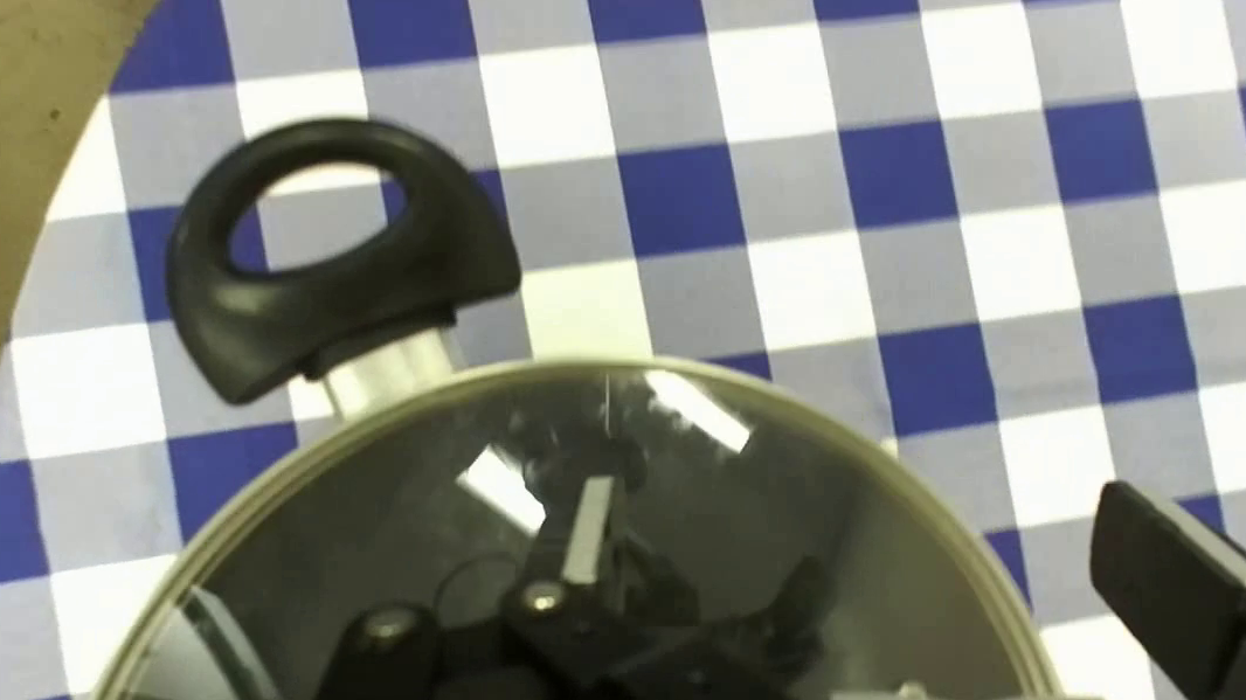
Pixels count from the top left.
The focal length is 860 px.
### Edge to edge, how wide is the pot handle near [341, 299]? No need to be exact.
2 in

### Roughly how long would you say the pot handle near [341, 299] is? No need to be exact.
3 in

